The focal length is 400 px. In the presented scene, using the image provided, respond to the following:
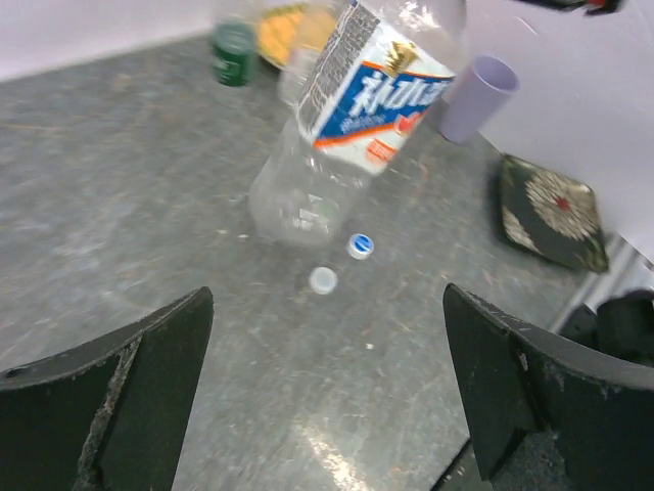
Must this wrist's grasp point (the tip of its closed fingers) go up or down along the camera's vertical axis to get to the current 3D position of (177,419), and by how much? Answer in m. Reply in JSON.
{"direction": "down", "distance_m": 0.032}

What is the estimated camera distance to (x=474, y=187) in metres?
0.67

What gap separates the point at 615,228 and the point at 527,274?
0.826 feet

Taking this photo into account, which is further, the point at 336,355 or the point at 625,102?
the point at 625,102

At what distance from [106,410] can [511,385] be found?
0.293 feet

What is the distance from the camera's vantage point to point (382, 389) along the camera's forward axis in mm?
453

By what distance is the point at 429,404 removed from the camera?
1.506ft

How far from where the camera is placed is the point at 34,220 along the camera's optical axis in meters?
0.43

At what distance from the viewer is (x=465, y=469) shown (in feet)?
1.42

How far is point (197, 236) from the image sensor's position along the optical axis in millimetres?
480

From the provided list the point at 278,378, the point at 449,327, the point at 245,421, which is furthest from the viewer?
the point at 278,378

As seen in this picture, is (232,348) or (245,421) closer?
(245,421)

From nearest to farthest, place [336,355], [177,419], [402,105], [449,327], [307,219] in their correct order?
[177,419]
[449,327]
[402,105]
[307,219]
[336,355]

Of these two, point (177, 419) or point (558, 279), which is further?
point (558, 279)

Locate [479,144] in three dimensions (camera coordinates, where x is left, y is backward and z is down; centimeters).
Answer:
(-26.9, -73.1, -18.7)

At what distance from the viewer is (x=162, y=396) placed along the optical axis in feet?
0.35

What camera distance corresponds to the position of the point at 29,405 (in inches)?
2.33

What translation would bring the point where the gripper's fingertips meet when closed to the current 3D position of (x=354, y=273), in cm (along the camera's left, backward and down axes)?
(-2.9, -36.8, 1.6)

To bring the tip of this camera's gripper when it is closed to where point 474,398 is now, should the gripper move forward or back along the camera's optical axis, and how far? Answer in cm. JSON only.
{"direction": "back", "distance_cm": 3.1}

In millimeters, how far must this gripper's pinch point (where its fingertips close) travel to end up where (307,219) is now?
117

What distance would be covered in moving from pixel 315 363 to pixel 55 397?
0.40m

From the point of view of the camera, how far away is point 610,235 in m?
0.72

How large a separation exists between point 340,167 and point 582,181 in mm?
660

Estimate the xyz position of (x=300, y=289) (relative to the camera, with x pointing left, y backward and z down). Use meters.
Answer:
(0.039, -0.485, 0.052)

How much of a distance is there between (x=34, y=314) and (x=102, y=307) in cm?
6.0

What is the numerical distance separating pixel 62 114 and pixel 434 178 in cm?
53.5

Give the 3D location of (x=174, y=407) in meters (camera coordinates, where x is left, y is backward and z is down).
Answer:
(0.045, -0.113, 0.046)
